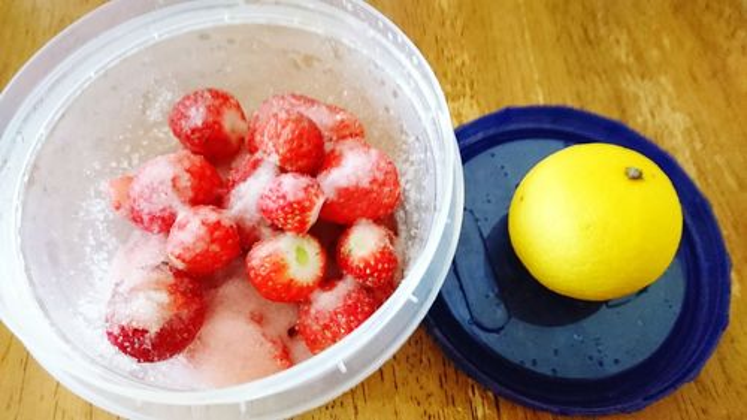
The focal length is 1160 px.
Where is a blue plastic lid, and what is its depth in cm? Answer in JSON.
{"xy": [566, 328], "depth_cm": 45.0}
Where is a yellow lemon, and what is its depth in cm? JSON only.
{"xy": [595, 221], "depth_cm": 41.9}
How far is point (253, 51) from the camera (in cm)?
47.2
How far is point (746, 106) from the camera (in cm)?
49.9
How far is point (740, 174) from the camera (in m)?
0.485
